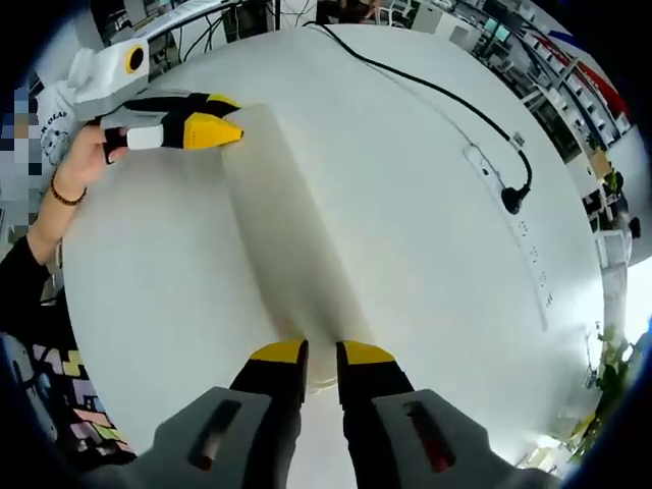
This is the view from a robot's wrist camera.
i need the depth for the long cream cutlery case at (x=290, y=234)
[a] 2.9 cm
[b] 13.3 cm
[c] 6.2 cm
b
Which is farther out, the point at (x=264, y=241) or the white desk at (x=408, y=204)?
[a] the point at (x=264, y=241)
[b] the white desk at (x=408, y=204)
b
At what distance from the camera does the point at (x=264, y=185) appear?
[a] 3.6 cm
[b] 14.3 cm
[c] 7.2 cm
b
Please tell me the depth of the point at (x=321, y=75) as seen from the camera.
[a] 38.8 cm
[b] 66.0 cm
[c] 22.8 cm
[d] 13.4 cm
c
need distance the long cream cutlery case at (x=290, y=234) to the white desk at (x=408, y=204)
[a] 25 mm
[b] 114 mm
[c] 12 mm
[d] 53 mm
b
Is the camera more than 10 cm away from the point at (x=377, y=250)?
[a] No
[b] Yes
b
